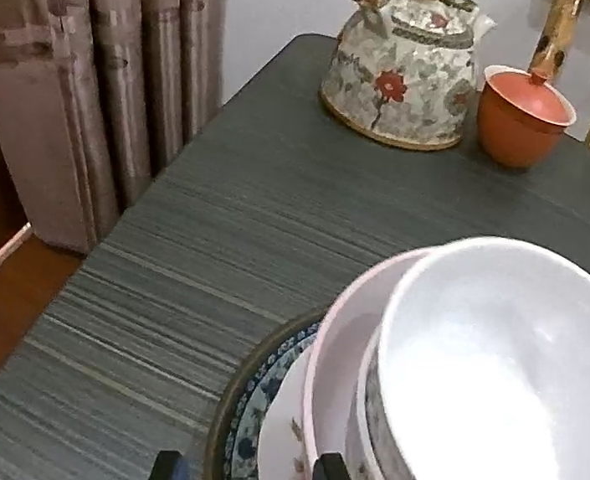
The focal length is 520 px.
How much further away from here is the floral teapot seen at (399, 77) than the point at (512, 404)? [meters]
0.203 m
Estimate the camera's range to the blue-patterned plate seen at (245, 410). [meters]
0.216 m
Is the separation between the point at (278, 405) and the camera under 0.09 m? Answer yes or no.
No
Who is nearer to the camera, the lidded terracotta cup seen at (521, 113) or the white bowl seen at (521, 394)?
The white bowl
